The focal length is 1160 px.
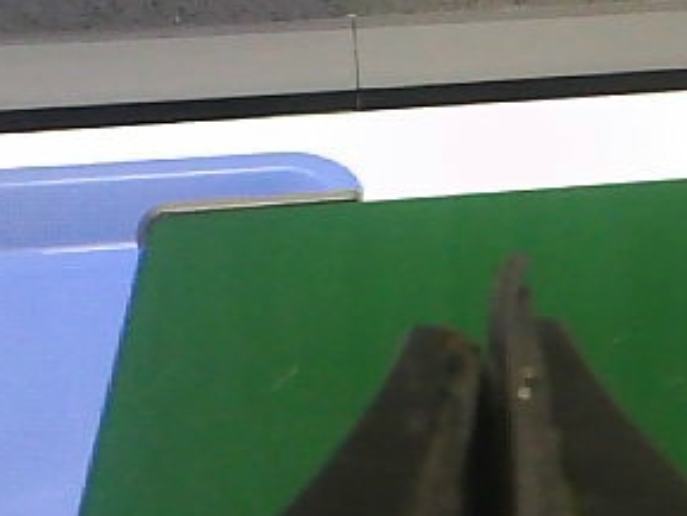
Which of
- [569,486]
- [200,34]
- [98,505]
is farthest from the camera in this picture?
[200,34]

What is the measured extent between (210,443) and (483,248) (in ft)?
0.387

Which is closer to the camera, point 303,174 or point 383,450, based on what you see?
point 383,450

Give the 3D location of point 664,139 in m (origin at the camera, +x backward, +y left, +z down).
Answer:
(-0.565, -0.159, -0.058)

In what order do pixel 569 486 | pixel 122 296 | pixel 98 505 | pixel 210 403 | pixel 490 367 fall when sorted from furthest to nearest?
pixel 122 296 → pixel 210 403 → pixel 98 505 → pixel 490 367 → pixel 569 486

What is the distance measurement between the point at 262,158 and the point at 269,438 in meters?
0.204

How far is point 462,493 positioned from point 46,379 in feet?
1.300

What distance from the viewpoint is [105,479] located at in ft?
1.128

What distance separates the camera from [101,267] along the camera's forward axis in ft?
1.712

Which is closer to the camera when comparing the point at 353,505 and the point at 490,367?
the point at 353,505

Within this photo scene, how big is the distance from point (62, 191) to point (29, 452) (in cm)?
12.8

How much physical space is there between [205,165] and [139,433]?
19.6 cm

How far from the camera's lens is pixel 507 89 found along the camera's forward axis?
2.008 ft

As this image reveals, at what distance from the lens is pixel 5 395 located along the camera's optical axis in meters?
0.467

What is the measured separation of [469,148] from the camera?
57.5cm

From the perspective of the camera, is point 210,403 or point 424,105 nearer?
point 210,403

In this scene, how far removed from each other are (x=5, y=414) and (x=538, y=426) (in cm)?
39.3

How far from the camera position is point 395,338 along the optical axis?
37.7 cm

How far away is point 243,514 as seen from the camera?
330 mm

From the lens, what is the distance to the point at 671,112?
1.914 ft

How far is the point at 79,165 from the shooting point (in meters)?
0.535

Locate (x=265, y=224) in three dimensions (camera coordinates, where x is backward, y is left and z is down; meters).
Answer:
(-0.427, 0.028, -0.012)

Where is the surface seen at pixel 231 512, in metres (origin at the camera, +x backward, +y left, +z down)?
(-0.331, 0.029, 0.068)
